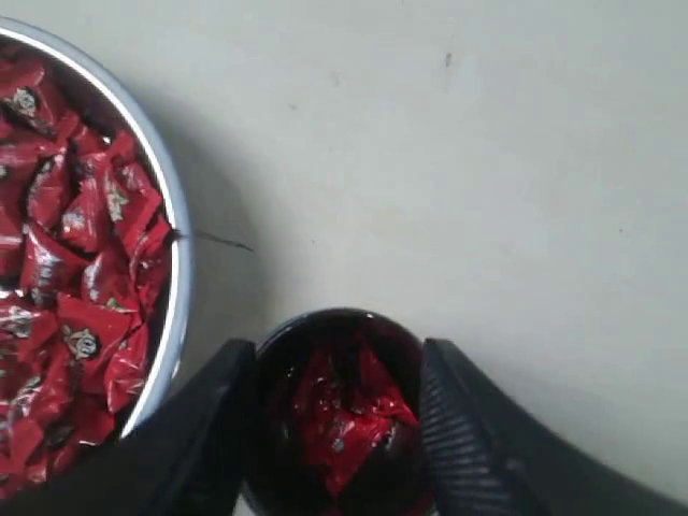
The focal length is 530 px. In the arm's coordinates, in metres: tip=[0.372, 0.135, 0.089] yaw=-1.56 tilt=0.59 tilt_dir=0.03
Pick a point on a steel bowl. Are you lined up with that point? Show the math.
Steel bowl: at (97, 94)
Going straight down, the gripper lands at: (338, 370)
Error right in the image: about -0.103 m
Error up in the image: about 0.109 m
Image right, in the arm's axes = (cos(yaw), sin(yaw)) = (cos(-1.56), sin(-1.56)) = (0.011, -1.000)
Image up, in the arm's axes = (-sin(yaw), cos(yaw)) = (1.000, 0.011)
Move = error right * image right + error up * image up = -0.103 * (0.011, -1.000) + 0.109 * (1.000, 0.011) = (0.108, 0.104) m
New position = tip + move = (0.372, 0.135) + (0.108, 0.104) = (0.480, 0.239) m
Distance to move = sqrt(0.108^2 + 0.104^2) = 0.150 m
Lined up (within 0.02 m)? 0.150 >= 0.02, so no
